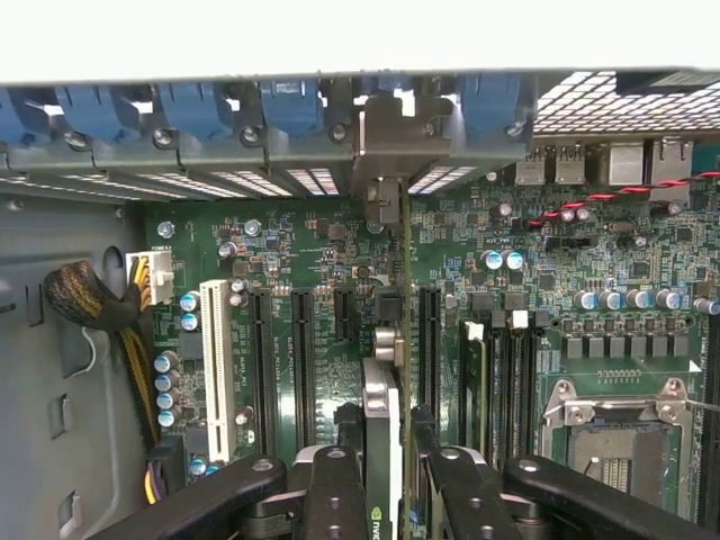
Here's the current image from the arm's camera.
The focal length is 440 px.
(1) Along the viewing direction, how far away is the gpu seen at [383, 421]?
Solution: 14.0 centimeters.
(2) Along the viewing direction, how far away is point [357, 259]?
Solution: 21.5 centimeters.
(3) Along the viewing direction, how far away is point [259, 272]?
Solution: 21.4 centimeters.
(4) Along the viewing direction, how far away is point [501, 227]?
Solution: 21.3 centimeters.
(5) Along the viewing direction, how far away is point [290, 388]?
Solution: 22.0 centimeters.
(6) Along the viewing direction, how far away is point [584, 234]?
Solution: 21.3 centimeters.
